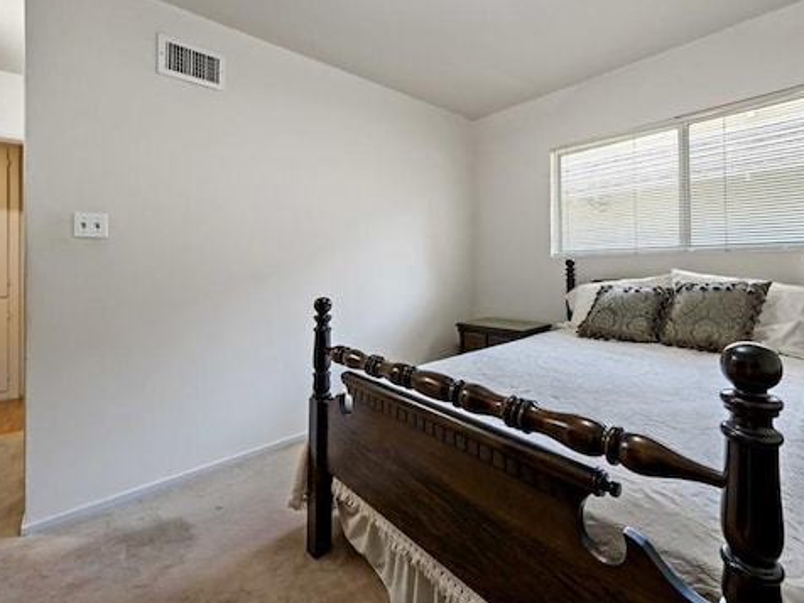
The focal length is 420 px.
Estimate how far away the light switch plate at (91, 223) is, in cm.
194.8
